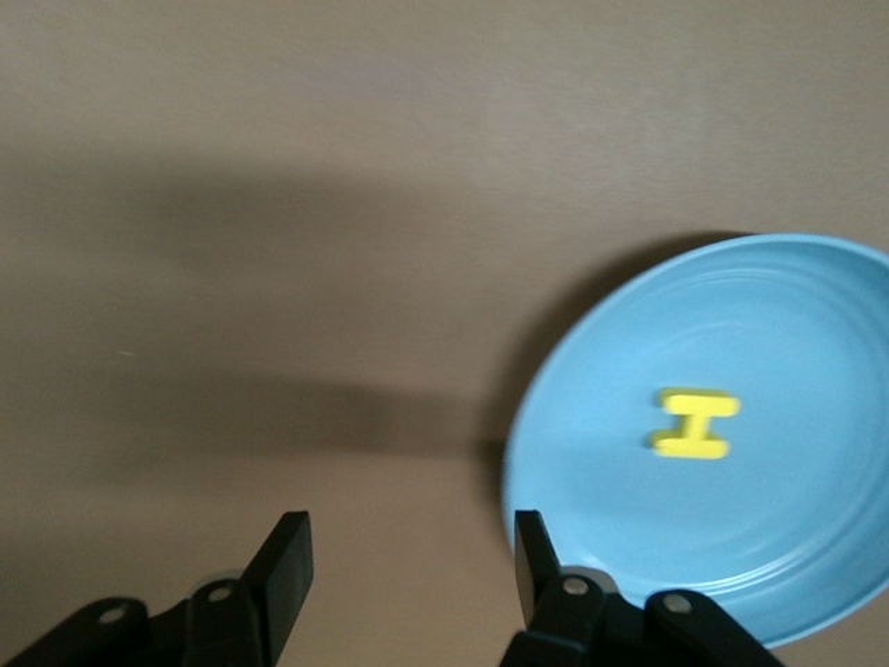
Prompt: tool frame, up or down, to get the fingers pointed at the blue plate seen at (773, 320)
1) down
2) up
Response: 2) up

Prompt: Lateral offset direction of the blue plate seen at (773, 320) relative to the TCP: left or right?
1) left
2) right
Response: 2) right

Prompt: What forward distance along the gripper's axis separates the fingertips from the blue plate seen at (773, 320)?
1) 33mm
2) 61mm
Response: 2) 61mm

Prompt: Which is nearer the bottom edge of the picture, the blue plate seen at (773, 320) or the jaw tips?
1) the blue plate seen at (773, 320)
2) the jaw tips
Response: 2) the jaw tips

